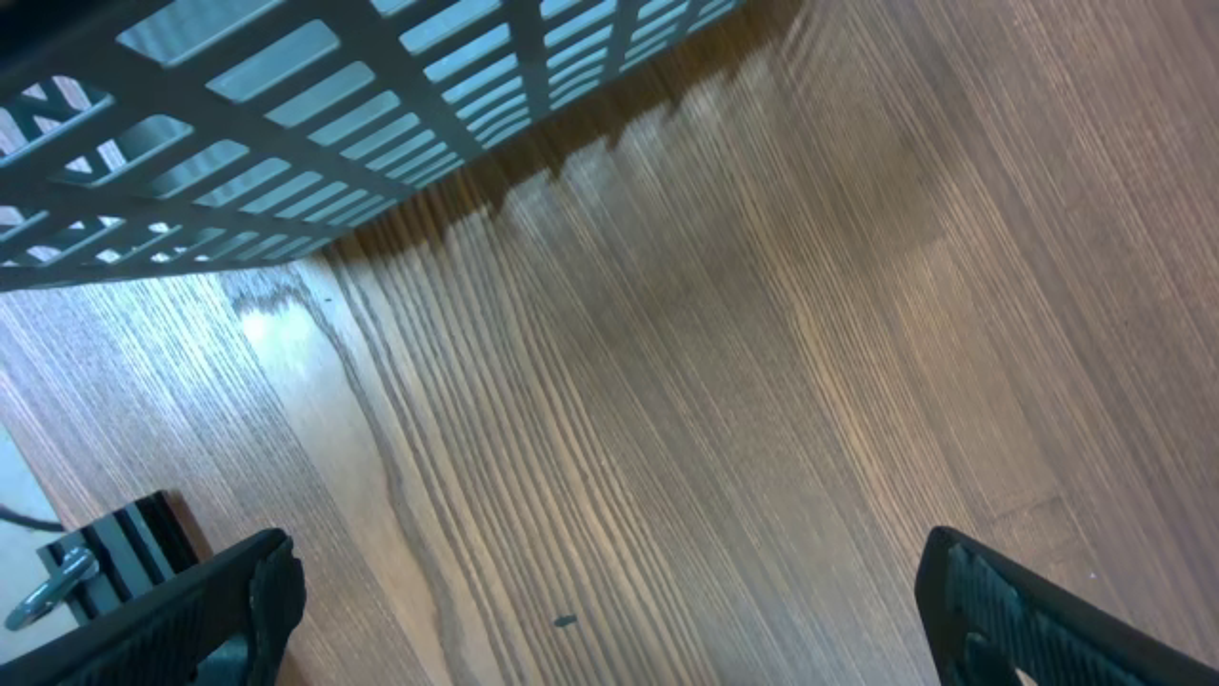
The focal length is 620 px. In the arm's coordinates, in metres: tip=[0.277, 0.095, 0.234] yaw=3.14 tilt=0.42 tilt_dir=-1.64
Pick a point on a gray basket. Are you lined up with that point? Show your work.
Gray basket: at (221, 124)
Where the gripper would land: (597, 391)
Offset right in the image ~ -0.085 m
Offset up in the image ~ 0.081 m
Image right, in the arm's axes = (cos(yaw), sin(yaw)) = (cos(3.14), sin(3.14)) = (-1.000, 0.002)
Image up, in the arm's axes = (-sin(yaw), cos(yaw)) = (-0.002, -1.000)
Move = offset right * image right + offset up * image up = -0.085 * (-1.000, 0.002) + 0.081 * (-0.002, -1.000) = (0.085, -0.081) m
New position = tip + move = (0.277, 0.095) + (0.085, -0.081) = (0.362, 0.014) m
Length of the move = sqrt(0.085**2 + (-0.081)**2) = 0.117 m
Lined up (within 0.02 m)? 0.117 >= 0.02, so no
